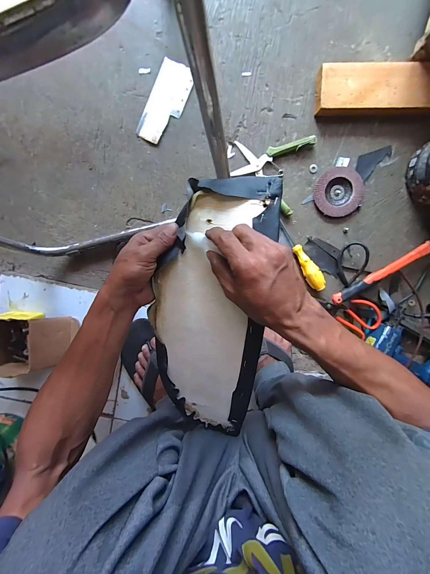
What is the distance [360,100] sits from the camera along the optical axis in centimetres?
48.7

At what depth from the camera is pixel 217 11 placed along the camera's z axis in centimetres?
49.4

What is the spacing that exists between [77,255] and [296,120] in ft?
1.76

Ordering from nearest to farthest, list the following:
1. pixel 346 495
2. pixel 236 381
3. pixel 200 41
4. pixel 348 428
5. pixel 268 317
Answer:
pixel 346 495 < pixel 200 41 < pixel 348 428 < pixel 268 317 < pixel 236 381

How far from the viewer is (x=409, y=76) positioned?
1.569 feet

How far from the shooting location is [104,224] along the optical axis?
56.9cm

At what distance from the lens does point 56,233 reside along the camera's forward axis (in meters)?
0.57

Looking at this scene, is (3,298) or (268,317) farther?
(3,298)

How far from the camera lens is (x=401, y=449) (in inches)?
7.44

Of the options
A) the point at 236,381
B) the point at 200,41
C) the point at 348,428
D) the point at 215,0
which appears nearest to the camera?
the point at 200,41

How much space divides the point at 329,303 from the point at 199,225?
0.37 m

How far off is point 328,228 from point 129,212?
42.7 cm

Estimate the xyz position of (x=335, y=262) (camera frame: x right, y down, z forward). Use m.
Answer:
(0.261, -0.054, 0.559)

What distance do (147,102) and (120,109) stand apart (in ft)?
0.19

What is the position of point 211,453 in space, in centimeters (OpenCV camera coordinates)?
(-0.5, 24.8, 38.7)

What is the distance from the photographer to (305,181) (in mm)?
541

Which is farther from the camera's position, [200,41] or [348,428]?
[348,428]

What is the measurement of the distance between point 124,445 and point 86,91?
64.2cm

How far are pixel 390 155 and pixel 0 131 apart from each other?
2.644ft

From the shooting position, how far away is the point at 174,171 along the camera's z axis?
54.3 cm

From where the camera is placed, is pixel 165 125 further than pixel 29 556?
Yes

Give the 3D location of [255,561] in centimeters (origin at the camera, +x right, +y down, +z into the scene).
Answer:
(3.5, 23.3, 22.0)

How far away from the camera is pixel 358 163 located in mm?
533
